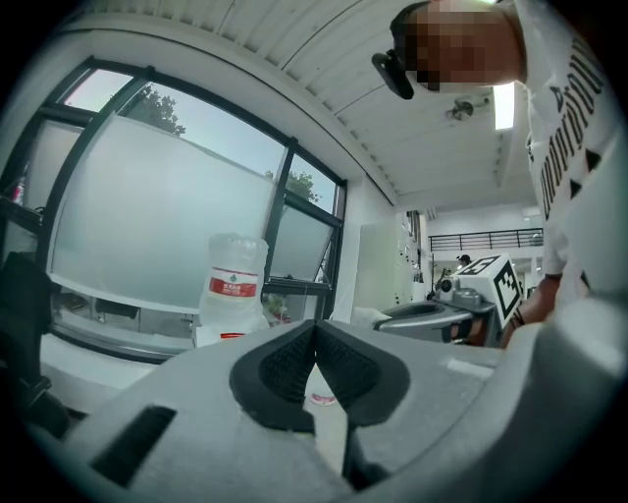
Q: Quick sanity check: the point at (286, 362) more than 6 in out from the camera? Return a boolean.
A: False
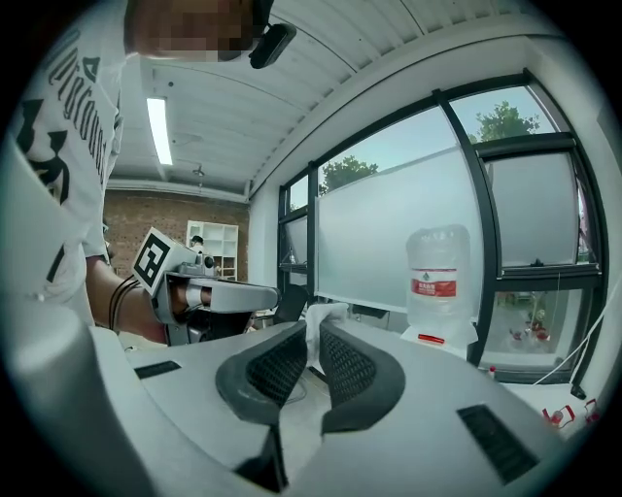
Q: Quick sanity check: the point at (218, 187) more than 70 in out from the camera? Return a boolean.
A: True
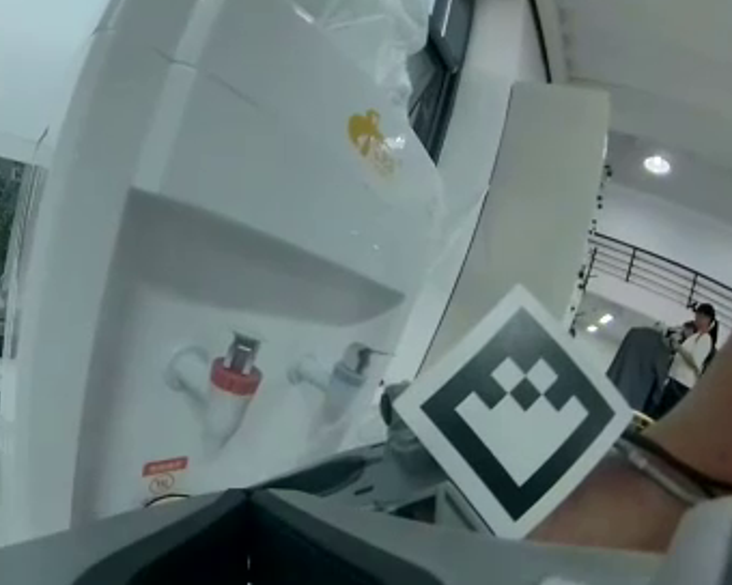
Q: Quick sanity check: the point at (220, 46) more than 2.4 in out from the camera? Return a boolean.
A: True
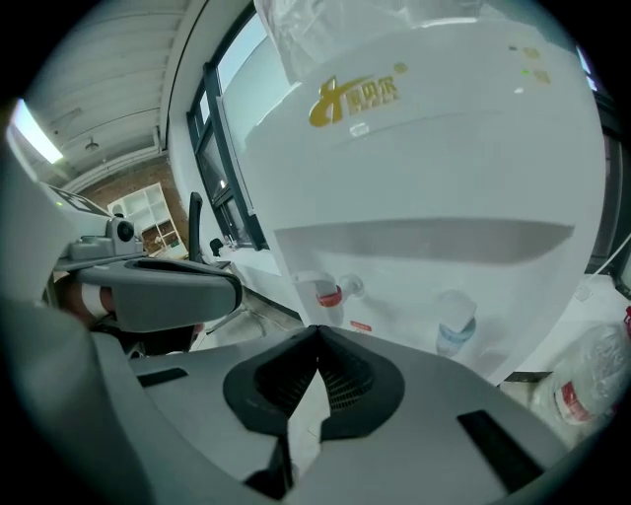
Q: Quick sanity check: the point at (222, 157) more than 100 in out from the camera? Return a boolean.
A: False
